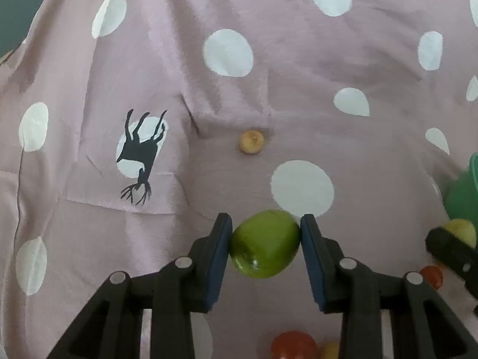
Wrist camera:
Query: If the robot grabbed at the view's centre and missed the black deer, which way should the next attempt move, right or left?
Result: left
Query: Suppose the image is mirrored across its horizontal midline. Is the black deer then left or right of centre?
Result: left
